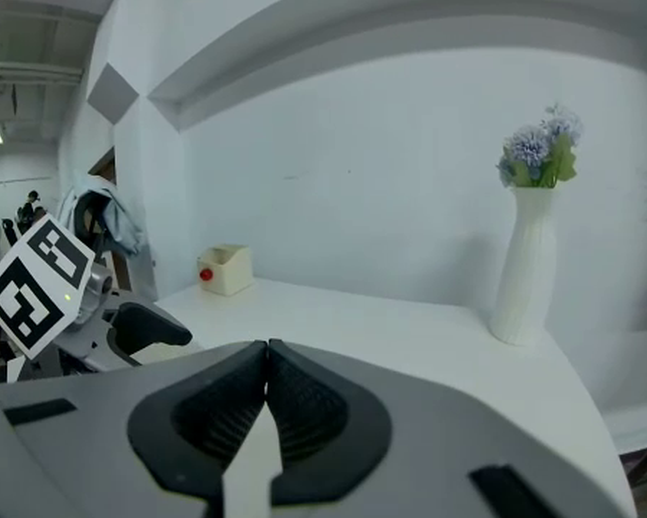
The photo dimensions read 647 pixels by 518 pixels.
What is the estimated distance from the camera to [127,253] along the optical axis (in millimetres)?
568

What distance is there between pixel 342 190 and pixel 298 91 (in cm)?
32.5

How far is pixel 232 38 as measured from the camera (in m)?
0.401

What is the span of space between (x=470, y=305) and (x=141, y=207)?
117.3 centimetres

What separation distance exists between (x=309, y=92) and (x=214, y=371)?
2.210 ft

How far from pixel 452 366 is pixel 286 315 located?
11.95 inches

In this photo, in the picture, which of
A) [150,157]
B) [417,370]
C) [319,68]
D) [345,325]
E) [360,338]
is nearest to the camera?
[417,370]

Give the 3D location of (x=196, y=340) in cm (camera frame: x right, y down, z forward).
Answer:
(-22.0, 15.3, 33.7)

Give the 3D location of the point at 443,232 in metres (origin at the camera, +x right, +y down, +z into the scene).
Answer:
(0.287, -0.057, 0.502)

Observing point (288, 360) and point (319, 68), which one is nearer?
point (288, 360)

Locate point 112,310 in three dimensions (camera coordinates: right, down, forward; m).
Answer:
(-0.201, 0.058, 0.150)

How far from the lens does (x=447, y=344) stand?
34.4cm

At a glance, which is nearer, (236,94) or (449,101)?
(449,101)

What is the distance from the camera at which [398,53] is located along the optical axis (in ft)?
1.324

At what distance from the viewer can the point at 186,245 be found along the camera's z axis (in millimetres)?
871

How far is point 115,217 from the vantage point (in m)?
0.465

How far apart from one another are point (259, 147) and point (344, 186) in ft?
1.024

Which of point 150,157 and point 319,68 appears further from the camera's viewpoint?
point 150,157

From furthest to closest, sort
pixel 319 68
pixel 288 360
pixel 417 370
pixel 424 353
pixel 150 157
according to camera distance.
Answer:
pixel 150 157 → pixel 319 68 → pixel 424 353 → pixel 417 370 → pixel 288 360

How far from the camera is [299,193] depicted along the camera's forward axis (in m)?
0.615

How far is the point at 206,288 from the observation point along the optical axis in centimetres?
51.8

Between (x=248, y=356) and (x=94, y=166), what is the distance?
2.255m

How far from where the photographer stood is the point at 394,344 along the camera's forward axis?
35.7cm
